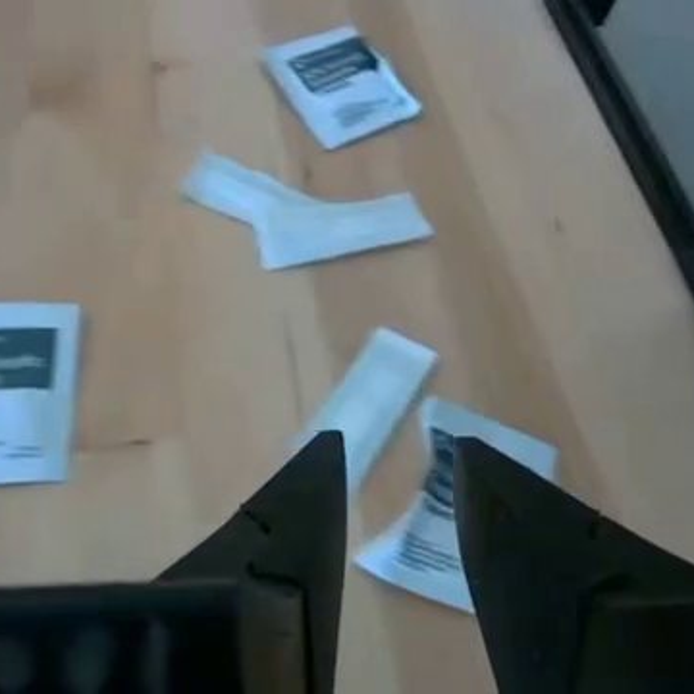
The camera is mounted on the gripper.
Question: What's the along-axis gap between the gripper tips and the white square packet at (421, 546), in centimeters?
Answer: approx. 4.9 centimeters

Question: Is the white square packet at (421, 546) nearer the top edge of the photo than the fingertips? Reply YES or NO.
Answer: NO

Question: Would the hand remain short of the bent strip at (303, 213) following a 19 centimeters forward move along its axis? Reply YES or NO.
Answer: NO

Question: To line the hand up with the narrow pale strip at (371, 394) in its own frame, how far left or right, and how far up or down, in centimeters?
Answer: left 0.4 centimeters / down 2.3 centimeters

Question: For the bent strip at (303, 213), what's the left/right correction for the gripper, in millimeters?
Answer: left 27 millimeters

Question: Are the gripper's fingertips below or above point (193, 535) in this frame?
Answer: above

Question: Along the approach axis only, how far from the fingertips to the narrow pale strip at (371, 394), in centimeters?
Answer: approx. 8.2 centimeters

